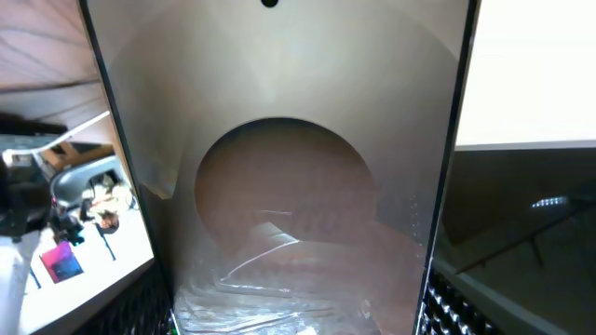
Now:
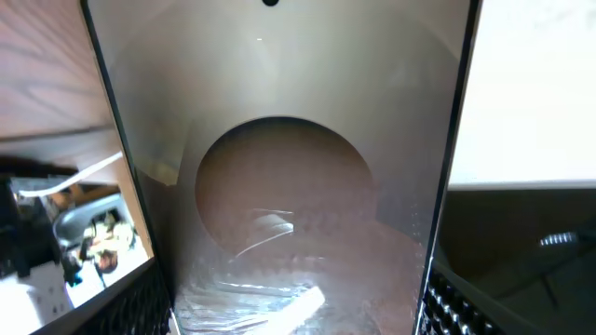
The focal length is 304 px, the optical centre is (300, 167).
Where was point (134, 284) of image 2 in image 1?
on the gripper
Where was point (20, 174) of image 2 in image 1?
[4, 131]
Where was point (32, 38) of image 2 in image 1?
out of view
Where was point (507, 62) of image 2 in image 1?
[518, 13]
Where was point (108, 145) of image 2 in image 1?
[96, 102]
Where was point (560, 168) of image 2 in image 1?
[562, 128]
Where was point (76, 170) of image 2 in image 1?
[65, 128]
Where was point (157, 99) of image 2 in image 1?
moved
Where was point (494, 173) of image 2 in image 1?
[493, 134]
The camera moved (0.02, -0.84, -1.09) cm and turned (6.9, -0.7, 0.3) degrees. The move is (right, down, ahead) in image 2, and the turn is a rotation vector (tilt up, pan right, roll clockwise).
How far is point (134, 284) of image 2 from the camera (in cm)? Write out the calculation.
Same point in image 1: it moves with the camera, so can't triangulate
Estimated depth: about 7.8 cm
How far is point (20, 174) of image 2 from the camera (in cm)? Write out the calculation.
Same point in image 1: (4, 131)
Lens distortion: small
Corrected for the turn = (4, 131) rotated by (-6.9, 0.7, -0.3) degrees = (13, 169)
Disparity in x = 13 - 20 = -7 px, too small to triangulate
Estimated depth: about 49.4 cm
